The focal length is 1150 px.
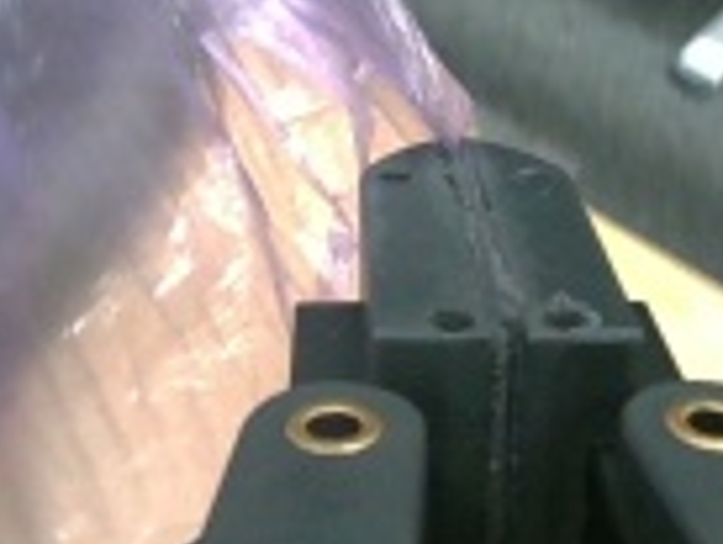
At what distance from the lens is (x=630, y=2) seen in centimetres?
173.9

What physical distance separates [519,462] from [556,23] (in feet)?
5.380

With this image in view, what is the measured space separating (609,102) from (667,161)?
122 millimetres

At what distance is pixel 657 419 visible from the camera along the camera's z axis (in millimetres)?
74

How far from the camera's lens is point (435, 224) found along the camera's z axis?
3.97 inches

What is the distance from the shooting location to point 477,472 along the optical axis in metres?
0.085

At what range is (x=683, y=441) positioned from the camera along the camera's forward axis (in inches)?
2.82

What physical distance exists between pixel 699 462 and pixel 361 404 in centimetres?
2.1

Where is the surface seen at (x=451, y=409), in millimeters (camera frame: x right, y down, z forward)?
(6, 10, 83)

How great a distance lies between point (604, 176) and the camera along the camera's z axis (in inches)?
57.12

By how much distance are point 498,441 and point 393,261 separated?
0.017 metres

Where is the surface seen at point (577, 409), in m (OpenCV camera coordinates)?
(0.015, 0.010, 0.084)

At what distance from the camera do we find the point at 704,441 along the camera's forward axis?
0.072 metres

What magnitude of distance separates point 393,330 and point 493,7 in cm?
163.3

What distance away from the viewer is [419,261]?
0.092 metres

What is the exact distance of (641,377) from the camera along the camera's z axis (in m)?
0.084

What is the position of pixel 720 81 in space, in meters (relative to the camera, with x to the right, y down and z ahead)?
(0.511, -0.271, 1.616)

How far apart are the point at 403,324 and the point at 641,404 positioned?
18 millimetres
